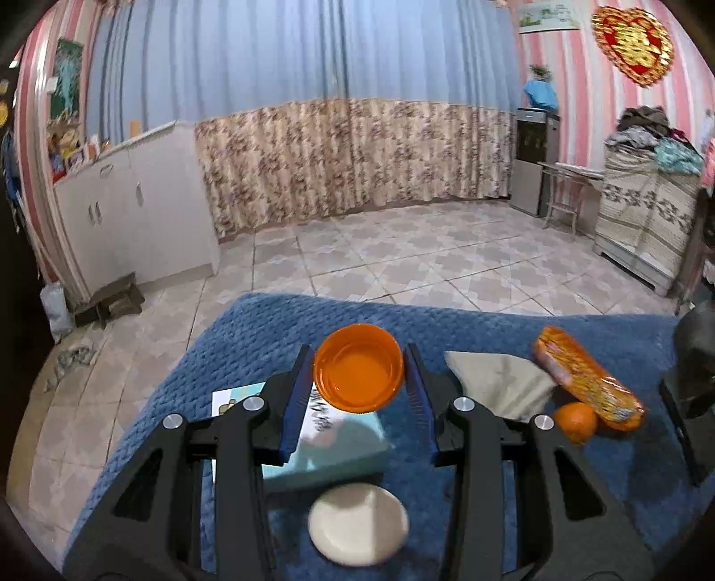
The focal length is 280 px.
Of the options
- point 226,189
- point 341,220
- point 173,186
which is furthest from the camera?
point 341,220

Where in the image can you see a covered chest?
(644,214)

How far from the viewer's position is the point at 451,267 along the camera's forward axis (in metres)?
1.417

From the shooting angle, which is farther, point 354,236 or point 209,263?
point 354,236

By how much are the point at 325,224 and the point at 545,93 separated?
2.405 meters

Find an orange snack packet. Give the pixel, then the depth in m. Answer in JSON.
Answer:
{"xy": [586, 376], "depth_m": 0.158}

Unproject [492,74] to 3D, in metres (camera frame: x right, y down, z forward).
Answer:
(1.289, -2.001, 1.821)

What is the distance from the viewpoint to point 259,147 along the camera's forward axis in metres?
1.760

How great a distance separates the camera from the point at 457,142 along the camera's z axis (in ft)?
7.092

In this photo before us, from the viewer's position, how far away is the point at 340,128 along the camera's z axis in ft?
6.070

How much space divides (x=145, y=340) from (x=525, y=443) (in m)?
1.458

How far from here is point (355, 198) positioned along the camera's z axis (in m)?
2.197

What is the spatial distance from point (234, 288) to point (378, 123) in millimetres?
1642

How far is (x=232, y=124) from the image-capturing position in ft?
5.242

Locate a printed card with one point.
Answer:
[233,398]

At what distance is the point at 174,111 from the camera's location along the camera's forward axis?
1.334 meters

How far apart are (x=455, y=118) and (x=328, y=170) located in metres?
1.251

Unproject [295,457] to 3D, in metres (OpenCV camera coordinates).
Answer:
(-0.035, 0.097, 0.130)

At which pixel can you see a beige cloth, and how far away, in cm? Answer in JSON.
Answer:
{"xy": [501, 385], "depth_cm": 17.7}

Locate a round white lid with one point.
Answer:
[359, 524]

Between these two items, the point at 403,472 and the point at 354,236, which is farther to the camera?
the point at 354,236

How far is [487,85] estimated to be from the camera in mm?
1874

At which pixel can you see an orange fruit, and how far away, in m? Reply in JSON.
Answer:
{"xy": [575, 421], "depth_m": 0.135}
